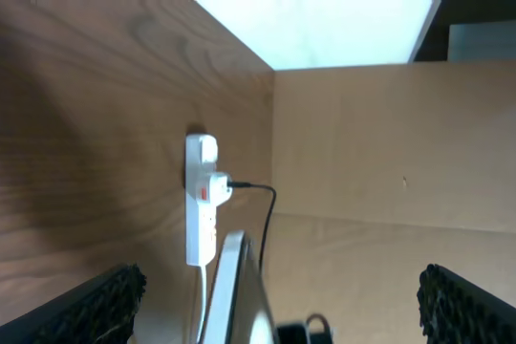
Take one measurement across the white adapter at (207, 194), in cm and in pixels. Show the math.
Real size ≈ 20.8 cm
Opposite edges: (207, 135), (209, 261)
Size in pixels = √((209 - 207)² + (261 - 135)²) = 126 px
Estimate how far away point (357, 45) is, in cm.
66.9
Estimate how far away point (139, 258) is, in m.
0.391
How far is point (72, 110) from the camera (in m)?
0.292
